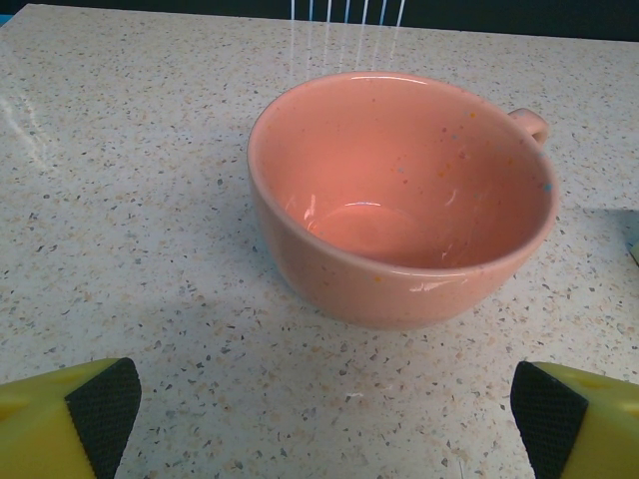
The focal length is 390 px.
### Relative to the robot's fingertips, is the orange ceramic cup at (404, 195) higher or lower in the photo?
Higher

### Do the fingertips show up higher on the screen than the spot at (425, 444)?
Yes

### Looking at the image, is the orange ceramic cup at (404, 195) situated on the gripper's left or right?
Right

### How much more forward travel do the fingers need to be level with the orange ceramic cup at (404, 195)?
Approximately 0.127 metres

